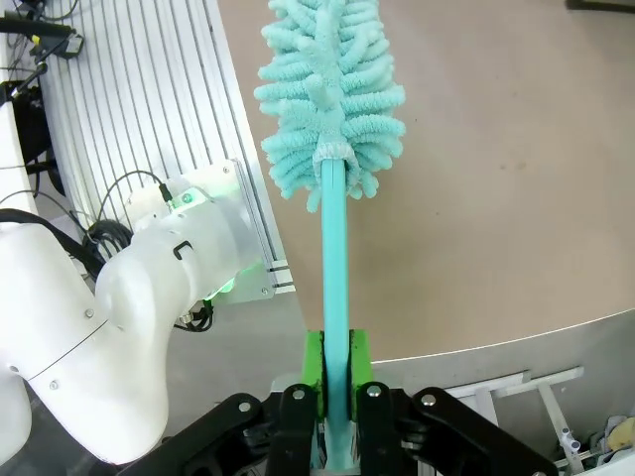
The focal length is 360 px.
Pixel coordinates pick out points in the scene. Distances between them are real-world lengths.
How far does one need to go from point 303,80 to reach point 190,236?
35.9 centimetres

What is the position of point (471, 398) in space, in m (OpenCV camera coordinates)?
(0.690, 0.674, 1.386)

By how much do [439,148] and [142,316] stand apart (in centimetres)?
35.7

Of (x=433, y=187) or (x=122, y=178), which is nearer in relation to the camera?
(x=433, y=187)

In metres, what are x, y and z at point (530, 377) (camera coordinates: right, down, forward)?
(0.980, 0.601, 1.357)

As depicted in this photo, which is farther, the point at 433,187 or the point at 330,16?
the point at 433,187

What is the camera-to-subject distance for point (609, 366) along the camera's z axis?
49.90 inches

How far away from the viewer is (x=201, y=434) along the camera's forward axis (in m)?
0.088

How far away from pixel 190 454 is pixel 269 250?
51.0 centimetres

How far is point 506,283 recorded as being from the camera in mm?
387

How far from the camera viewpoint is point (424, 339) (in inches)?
17.04

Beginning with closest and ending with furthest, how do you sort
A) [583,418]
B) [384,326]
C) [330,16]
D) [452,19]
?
[330,16]
[452,19]
[384,326]
[583,418]

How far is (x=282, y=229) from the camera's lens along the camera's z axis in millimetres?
420

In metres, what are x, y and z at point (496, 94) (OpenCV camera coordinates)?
(0.190, -0.159, 0.321)

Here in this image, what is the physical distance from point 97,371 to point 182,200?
0.340 meters

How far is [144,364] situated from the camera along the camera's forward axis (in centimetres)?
31.1

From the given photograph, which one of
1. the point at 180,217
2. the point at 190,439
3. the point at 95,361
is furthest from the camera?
the point at 180,217

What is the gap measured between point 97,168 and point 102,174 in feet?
0.059

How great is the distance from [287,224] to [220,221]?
152 millimetres

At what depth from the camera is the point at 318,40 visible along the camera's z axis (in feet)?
0.441

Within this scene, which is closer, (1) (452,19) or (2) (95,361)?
(2) (95,361)

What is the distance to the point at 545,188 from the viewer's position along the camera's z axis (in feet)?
1.121

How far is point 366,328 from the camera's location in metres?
0.442
